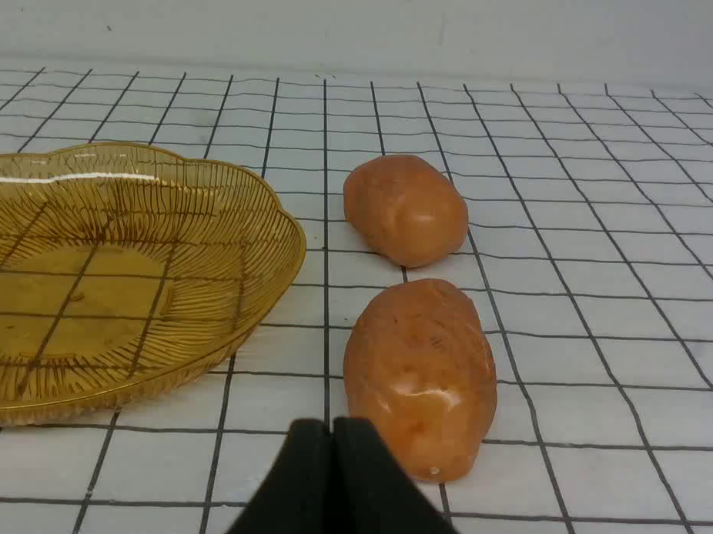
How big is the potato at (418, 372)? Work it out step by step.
True size ≈ 8.9 cm
Opposite edges: (404, 283), (437, 481)
Apparent size = √((437 − 404)² + (481 − 283)²) = 201 px
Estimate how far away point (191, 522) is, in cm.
27.8
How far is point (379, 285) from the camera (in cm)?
42.2
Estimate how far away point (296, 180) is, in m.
0.534
